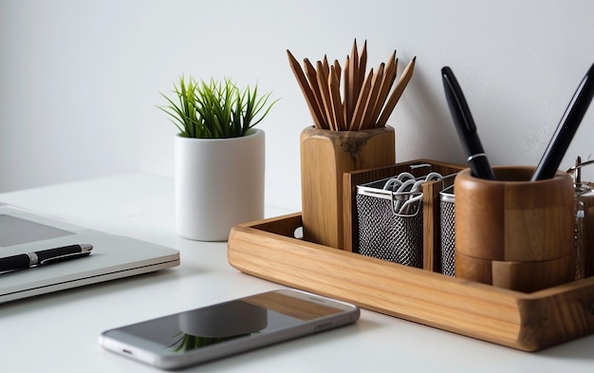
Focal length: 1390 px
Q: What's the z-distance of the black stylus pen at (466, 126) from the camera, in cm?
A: Roughly 84.6 cm from the viewpoint.
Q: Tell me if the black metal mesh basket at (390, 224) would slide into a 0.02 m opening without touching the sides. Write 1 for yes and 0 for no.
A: 0
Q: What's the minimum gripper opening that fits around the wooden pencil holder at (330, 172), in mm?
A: Somewhere near 64 mm.
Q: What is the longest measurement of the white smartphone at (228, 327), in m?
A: Approximately 0.156 m.
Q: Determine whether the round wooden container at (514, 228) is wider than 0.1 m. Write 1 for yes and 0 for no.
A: 0
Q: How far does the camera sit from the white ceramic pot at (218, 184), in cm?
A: Roughly 108.4 cm from the viewpoint.
